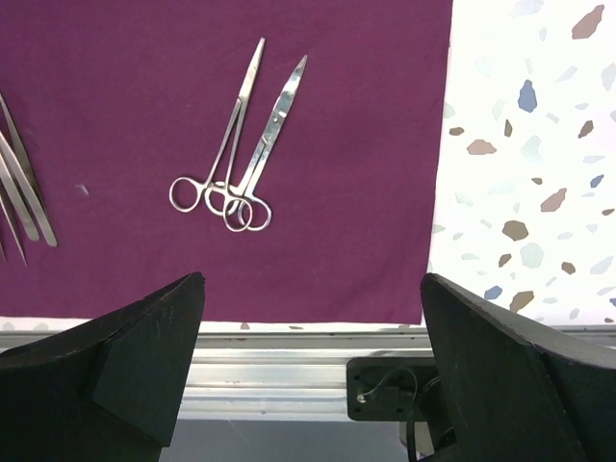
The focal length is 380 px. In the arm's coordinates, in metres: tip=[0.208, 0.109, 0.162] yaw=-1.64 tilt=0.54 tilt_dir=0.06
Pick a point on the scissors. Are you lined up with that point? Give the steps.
Scissors: at (241, 197)
Where the gripper would land: (329, 194)
Error right in the picture ≈ -0.070 m
Error up in the picture ≈ -0.003 m
Picture right, in the arm's axes = (cos(yaw), sin(yaw)) = (cos(-1.64), sin(-1.64)) = (-0.069, -0.998)
Picture up, in the arm's axes = (-sin(yaw), cos(yaw)) = (0.998, -0.069)
Move = error right × picture right + error up × picture up = -0.070 × (-0.069, -0.998) + (-0.003) × (0.998, -0.069) = (0.002, 0.070) m
Target = tip + move = (0.208, 0.109) + (0.002, 0.070) = (0.210, 0.179) m
Distance to move = √(0.002² + 0.070²) = 0.070 m
Lined up (within 0.02 m)? 0.070 ≥ 0.02, so no
